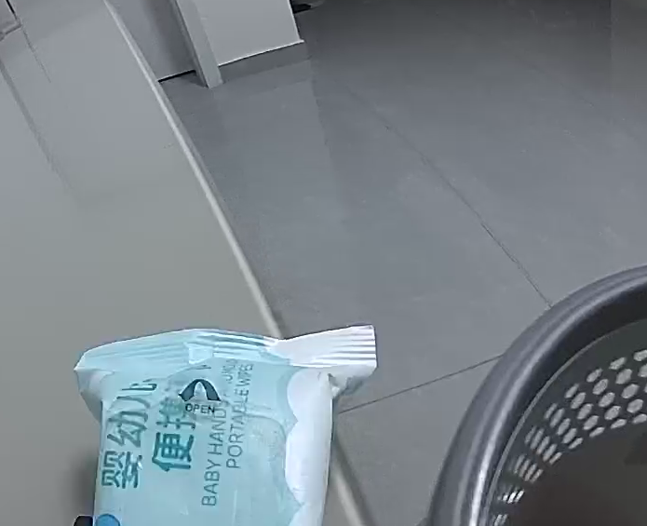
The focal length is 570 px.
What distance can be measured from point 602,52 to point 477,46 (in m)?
0.576

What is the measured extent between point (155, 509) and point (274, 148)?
1766 millimetres

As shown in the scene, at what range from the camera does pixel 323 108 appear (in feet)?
6.441

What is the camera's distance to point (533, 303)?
1182mm

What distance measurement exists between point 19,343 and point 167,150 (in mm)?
135

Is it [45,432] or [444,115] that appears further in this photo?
[444,115]

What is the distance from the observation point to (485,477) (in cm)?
15.4

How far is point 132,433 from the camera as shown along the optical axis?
0.097 metres

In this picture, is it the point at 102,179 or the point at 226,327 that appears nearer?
the point at 226,327

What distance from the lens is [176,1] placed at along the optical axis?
6.863ft

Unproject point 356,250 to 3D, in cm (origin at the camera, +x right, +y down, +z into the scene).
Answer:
(7.8, -3.0, 137.2)

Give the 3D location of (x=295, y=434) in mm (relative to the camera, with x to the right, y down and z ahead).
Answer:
(-5, 30, 98)

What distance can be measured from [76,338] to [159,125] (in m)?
0.166

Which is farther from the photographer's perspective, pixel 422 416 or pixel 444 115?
pixel 444 115

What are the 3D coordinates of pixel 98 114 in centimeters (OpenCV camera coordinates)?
(-14.3, -10.5, 35.6)

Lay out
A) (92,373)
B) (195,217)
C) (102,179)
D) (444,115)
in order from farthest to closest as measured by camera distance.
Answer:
1. (444,115)
2. (102,179)
3. (195,217)
4. (92,373)

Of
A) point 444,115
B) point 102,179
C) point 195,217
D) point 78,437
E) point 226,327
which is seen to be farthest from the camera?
point 444,115

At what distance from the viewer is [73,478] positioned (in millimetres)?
148

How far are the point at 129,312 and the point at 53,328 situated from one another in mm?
33

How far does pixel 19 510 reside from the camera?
141mm

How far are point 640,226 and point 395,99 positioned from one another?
94.0 cm

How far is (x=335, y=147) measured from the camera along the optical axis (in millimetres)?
1745

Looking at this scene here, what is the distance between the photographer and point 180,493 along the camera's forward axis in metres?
0.091
